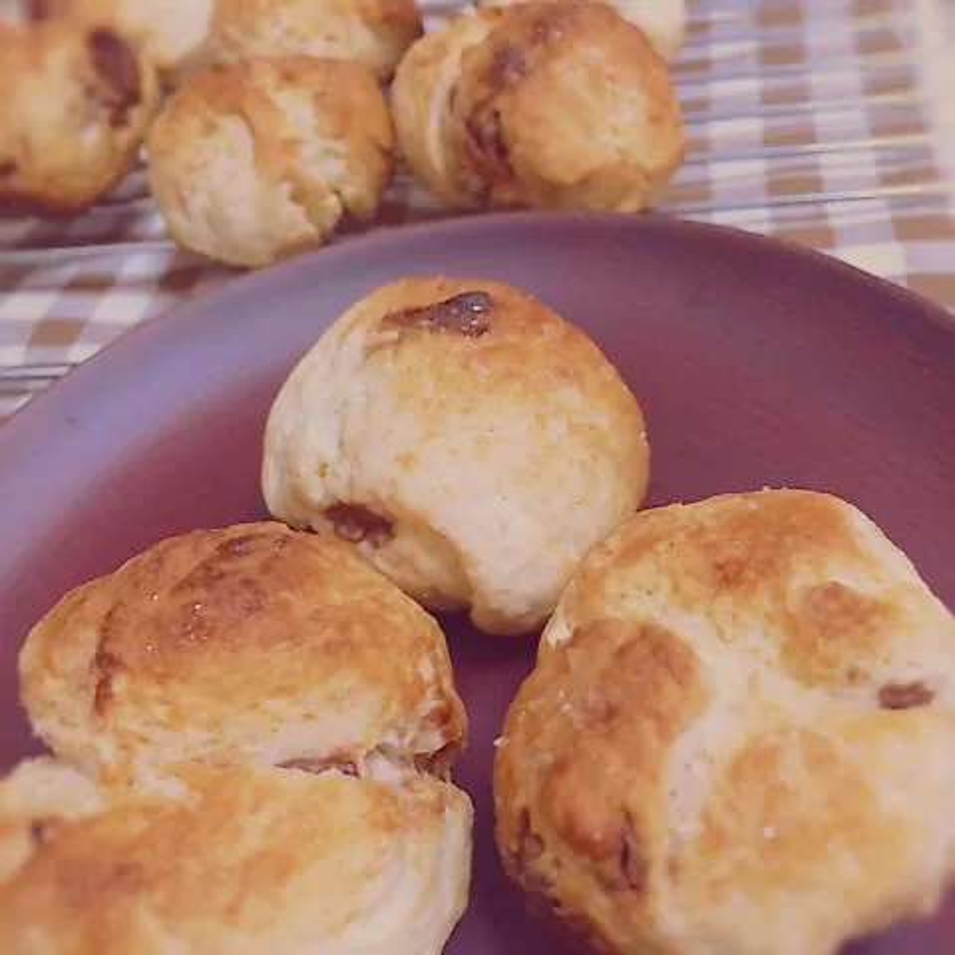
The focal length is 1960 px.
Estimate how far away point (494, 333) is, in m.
0.281
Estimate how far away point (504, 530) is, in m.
0.267
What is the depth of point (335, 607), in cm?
25.3
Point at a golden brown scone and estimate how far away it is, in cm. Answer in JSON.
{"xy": [243, 663], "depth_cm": 24.4}
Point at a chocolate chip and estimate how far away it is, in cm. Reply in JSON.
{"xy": [450, 315], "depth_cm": 28.2}
